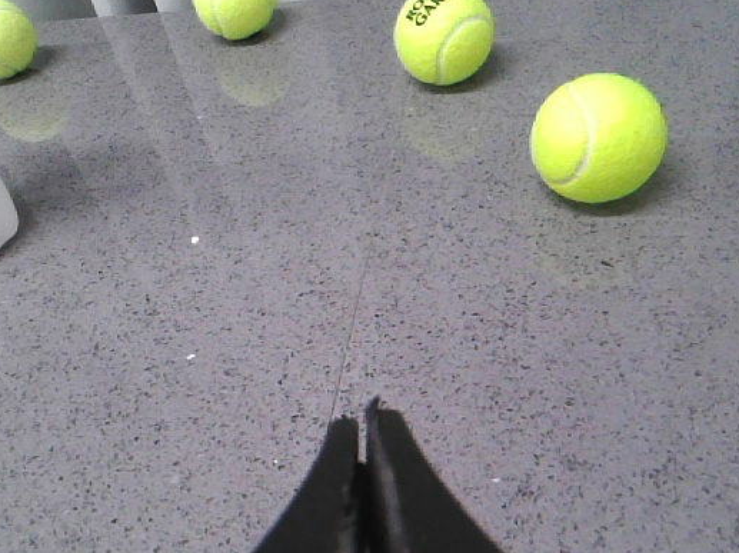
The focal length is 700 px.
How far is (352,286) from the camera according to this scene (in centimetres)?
37.1

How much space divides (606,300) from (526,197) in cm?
8.8

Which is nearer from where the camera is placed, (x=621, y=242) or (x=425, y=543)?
(x=425, y=543)

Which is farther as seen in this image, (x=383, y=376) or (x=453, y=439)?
(x=383, y=376)

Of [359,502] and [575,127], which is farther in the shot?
[575,127]

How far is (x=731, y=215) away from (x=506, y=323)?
0.447 feet

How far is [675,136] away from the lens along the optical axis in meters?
0.425

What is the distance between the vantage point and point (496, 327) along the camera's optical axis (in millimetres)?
337

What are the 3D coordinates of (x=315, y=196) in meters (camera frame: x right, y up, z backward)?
(-0.034, 0.049, -0.433)

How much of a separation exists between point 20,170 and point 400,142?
0.900 feet

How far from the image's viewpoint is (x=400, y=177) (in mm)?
434

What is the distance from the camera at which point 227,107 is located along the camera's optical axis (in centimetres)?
52.8

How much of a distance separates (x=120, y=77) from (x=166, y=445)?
1.258ft

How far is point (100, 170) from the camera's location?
0.488 metres

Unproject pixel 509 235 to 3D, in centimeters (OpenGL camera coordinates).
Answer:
(7.6, 2.2, -38.2)

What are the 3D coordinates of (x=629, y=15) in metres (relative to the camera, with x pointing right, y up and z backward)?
(0.196, 0.198, -0.540)

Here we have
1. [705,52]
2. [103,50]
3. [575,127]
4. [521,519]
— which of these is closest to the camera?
[521,519]

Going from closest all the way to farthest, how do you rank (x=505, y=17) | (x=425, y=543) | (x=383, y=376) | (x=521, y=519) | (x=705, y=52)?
(x=425, y=543) → (x=521, y=519) → (x=383, y=376) → (x=705, y=52) → (x=505, y=17)

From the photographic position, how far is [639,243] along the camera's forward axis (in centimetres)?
36.5

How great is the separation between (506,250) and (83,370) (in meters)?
0.226

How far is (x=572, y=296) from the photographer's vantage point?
13.56 inches

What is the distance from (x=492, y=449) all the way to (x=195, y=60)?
441 millimetres

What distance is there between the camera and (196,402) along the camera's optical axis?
1.083 ft
